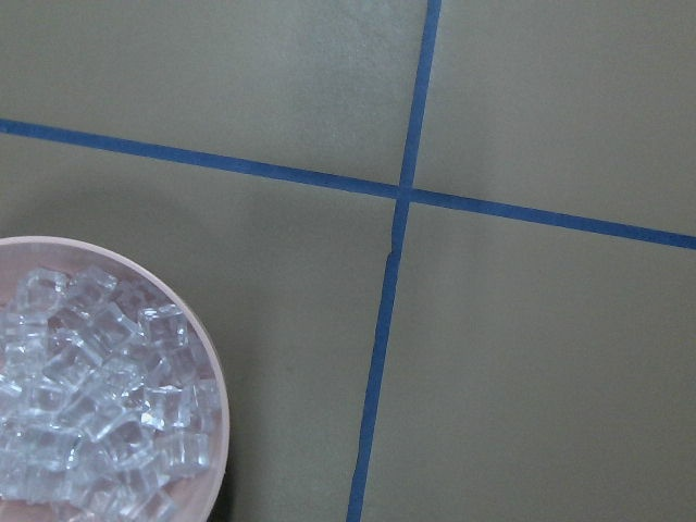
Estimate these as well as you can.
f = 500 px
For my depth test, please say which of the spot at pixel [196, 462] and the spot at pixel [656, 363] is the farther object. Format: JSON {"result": "spot at pixel [656, 363]"}
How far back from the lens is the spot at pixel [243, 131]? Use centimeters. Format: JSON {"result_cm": 36.7}
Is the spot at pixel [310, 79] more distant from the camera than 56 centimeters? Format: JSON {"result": false}
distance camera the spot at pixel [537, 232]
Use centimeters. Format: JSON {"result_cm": 37.6}
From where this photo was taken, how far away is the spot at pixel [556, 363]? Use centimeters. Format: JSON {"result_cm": 37.3}
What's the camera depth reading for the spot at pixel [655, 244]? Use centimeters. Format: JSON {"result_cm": 38.1}
